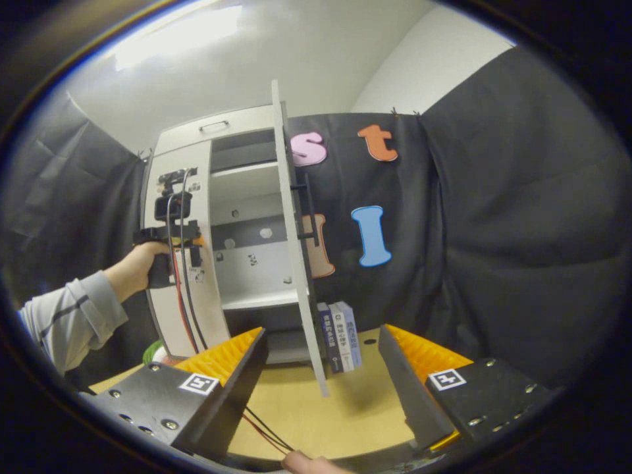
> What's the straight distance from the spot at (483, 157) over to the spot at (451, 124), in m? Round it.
about 0.27 m
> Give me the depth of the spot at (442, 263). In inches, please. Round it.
about 33 in
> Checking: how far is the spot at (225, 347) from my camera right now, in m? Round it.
about 0.11 m
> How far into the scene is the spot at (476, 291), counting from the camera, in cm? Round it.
about 67 cm
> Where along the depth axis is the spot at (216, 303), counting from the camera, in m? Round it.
about 0.45 m
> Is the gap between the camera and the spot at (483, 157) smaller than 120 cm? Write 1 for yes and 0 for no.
1
